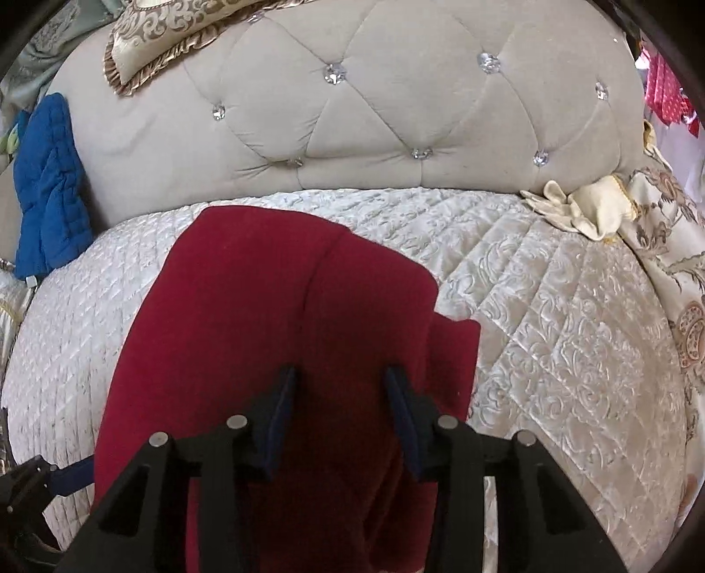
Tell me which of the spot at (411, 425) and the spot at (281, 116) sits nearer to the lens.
spot at (411, 425)
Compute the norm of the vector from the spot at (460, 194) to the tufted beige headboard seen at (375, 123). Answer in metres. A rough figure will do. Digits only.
0.13
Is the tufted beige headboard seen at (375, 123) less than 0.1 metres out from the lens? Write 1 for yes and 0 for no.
0
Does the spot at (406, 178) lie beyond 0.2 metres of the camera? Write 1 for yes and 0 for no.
1
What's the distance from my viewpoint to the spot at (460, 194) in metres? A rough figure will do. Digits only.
0.28
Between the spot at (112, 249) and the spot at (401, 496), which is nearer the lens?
spot at (401, 496)
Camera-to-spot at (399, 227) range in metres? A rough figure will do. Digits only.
0.24
